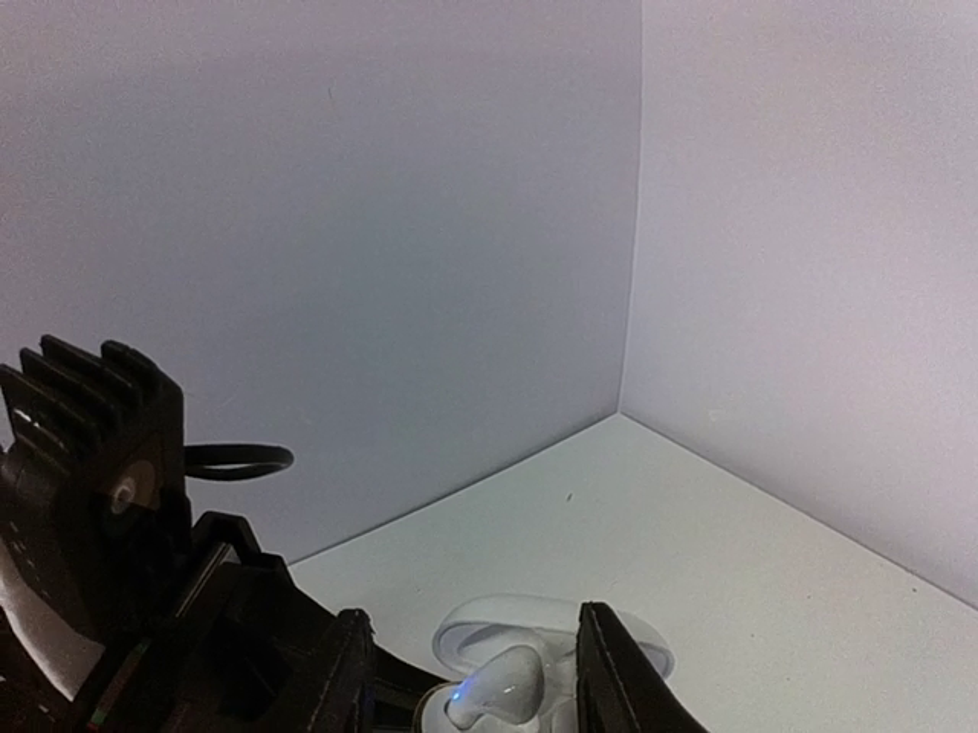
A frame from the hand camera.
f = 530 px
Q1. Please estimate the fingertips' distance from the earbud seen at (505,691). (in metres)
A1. approximately 0.016 m

